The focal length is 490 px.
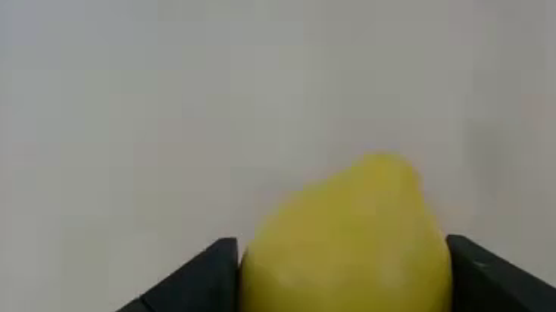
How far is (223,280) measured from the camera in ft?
0.283

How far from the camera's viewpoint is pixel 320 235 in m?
0.090

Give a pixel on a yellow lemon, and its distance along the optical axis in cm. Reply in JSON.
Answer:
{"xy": [347, 302], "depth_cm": 8.5}

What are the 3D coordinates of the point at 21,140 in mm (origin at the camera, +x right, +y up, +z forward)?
(-124, 8, 238)

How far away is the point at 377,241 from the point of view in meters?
0.089

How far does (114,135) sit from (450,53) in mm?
156

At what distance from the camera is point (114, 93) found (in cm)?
23.2

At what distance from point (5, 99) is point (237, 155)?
119mm

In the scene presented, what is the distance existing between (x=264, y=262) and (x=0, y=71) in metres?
0.209

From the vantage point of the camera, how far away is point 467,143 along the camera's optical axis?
20.8 centimetres

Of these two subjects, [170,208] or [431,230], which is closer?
[431,230]

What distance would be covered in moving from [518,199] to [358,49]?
0.094 m

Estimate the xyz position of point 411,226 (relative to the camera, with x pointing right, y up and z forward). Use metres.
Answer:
(0.025, -0.013, 0.092)

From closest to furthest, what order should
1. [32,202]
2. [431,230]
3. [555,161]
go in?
[431,230] < [555,161] < [32,202]

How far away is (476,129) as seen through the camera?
208mm

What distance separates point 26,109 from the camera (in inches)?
9.39

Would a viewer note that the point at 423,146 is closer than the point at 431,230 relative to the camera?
No

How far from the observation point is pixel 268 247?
0.094 m
